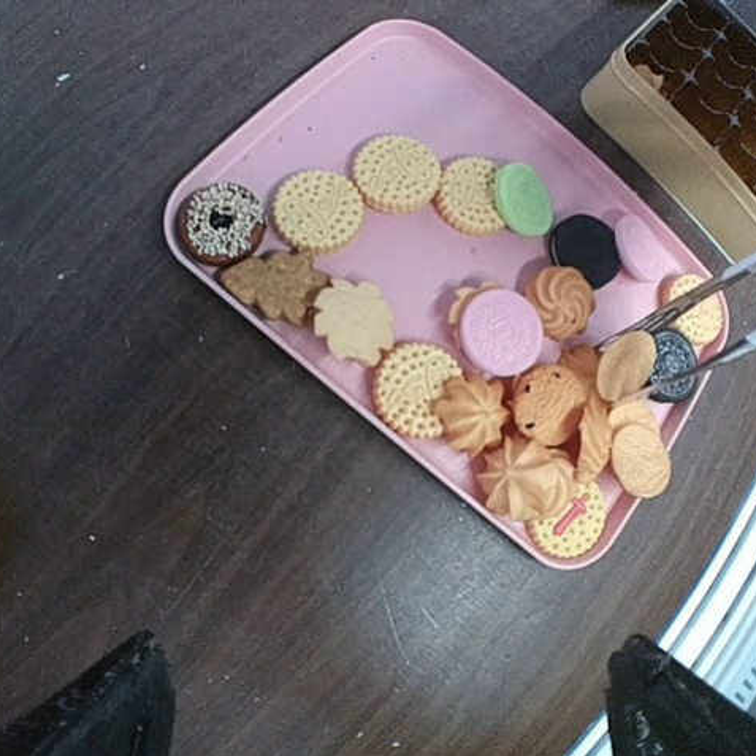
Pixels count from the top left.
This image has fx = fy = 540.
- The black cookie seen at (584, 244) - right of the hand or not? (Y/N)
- Y
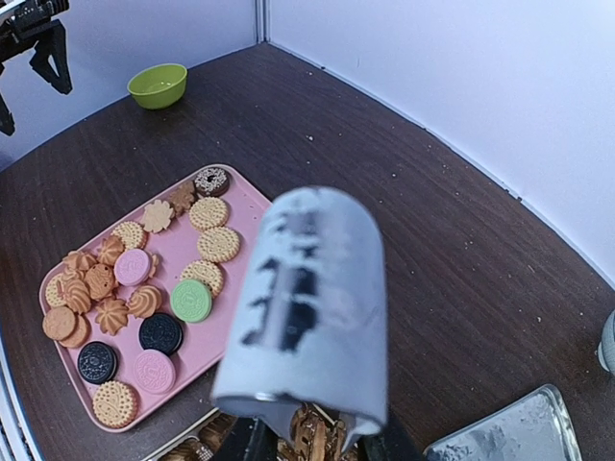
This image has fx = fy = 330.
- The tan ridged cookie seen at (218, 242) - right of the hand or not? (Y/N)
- N
